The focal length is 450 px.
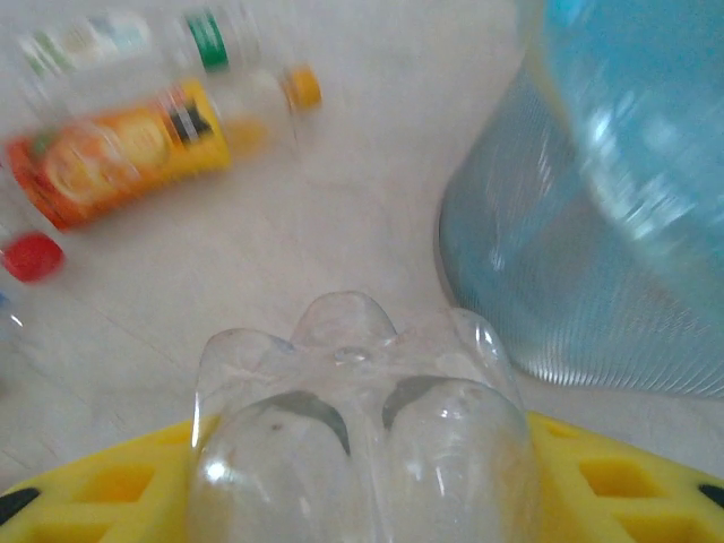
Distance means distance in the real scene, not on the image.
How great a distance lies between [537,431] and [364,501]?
3.8cm

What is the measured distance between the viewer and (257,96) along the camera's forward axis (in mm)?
360

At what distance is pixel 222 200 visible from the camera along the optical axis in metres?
0.336

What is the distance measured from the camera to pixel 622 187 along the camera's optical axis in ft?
0.373

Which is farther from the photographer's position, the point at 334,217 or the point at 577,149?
the point at 334,217

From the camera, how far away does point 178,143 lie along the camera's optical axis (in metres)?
0.285

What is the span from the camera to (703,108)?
0.293ft

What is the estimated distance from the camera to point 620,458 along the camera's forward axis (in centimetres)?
7.0

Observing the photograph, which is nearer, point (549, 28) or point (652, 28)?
point (652, 28)

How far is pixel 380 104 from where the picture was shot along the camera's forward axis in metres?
0.375

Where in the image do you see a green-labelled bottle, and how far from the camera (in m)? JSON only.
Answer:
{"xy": [205, 34], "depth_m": 0.316}

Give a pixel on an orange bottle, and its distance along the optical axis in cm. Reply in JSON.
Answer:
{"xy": [113, 154], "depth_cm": 27.3}

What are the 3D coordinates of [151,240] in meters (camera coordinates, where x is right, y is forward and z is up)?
(-0.149, 0.321, 0.024)

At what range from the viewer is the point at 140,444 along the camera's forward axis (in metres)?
0.078

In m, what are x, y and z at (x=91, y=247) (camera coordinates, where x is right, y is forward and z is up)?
(-0.189, 0.314, 0.018)

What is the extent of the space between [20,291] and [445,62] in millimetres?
380

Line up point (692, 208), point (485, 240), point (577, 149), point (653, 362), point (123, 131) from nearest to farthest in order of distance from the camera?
point (692, 208) → point (577, 149) → point (653, 362) → point (485, 240) → point (123, 131)

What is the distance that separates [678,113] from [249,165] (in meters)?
0.298

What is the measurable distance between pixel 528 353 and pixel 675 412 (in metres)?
0.180
